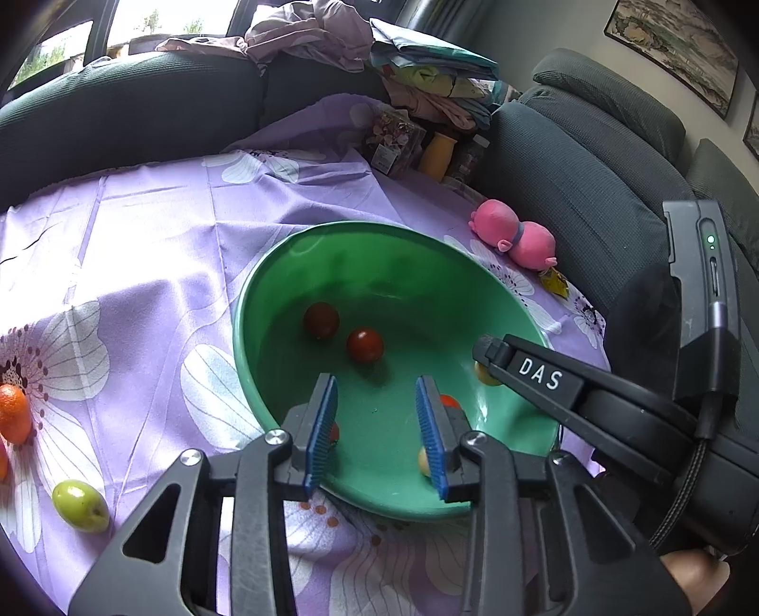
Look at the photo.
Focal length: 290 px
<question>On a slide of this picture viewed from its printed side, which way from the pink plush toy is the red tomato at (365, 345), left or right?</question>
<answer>left</answer>
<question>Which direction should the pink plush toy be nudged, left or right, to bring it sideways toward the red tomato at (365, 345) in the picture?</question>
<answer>left</answer>
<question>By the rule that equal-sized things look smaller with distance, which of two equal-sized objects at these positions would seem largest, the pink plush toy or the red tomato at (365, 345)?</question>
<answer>the red tomato</answer>
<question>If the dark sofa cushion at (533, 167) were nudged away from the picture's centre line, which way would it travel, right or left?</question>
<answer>right</answer>
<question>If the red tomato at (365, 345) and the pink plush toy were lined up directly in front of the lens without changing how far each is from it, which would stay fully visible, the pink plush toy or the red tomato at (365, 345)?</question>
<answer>the red tomato</answer>
